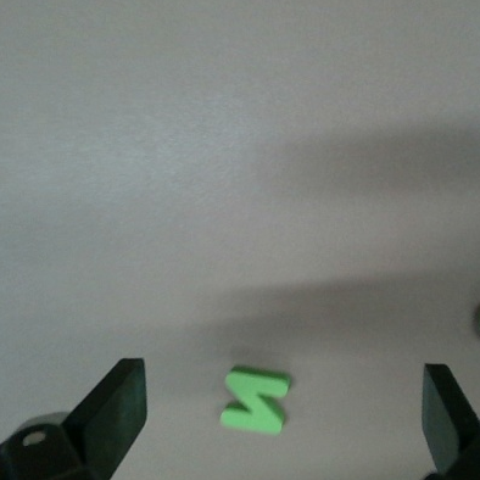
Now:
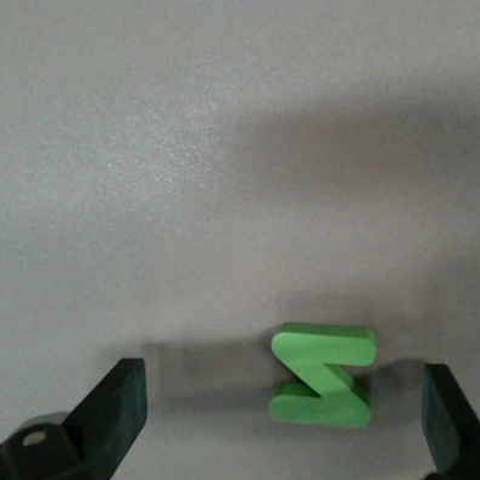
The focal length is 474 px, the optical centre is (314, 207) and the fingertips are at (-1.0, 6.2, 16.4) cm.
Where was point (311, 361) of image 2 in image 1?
[248, 391]
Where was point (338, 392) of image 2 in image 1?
[263, 413]
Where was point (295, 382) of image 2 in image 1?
[236, 403]
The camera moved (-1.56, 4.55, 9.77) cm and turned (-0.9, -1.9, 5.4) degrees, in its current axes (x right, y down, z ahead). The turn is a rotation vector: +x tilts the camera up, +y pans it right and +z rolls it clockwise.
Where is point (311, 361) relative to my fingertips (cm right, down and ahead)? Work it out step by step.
Same point in image 1: (248, 391)
Lens distortion: small
Corrected for the turn = (248, 391) rotated by (0.9, 1.9, -5.4) degrees = (281, 386)
Parallax in x = 281 - 311 = -30 px
Pixels from centre = 281 - 314 = -33 px
Depth = (focal length · move right - pixels from centre · move ahead) / parallax = (474 · (-1.56) - (-33) · 9.77) / (-30) = (-739.44 - (-322.41)) / (-30) = -417.03 / (-30) = 13.9 cm
Right of the camera = (x - centre x) · depth / focal length = (311 - 314) · 13.9 / 474 = -0.1 cm
Down from the camera = (y - centre y) · depth / focal length = (361 - 207) · 13.9 / 474 = 4.5 cm
From the fingertips = (right, down, depth) - fingertips = (-0.1, 4.5, 13.9) - (-1.0, 6.2, 16.4) = (0.9, -1.7, -2.5) cm
Would closing now pinch that exact spot? no
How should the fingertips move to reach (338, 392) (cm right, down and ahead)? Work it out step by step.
Same point in image 1: (263, 413)
Lens distortion: small
Corrected for the turn = (263, 413) rotated by (0.9, 1.9, -5.4) degrees = (298, 407)
Parallax in x = 298 - 338 = -40 px
Pixels from centre = 298 - 314 = -16 px
Depth = (focal length · move right - pixels from centre · move ahead) / parallax = (474 · (-1.56) - (-16) · 9.77) / (-40) = (-739.44 - (-156.32)) / (-40) = -583.12 / (-40) = 14.6 cm
Right of the camera = (x - centre x) · depth / focal length = (338 - 314) · 14.6 / 474 = 0.7 cm
Down from the camera = (y - centre y) · depth / focal length = (392 - 207) · 14.6 / 474 = 5.7 cm
From the fingertips = (right, down, depth) - fingertips = (0.7, 5.7, 14.6) - (-1.0, 6.2, 16.4) = (1.7, -0.5, -1.8) cm
Would closing now pinch that exact spot? yes
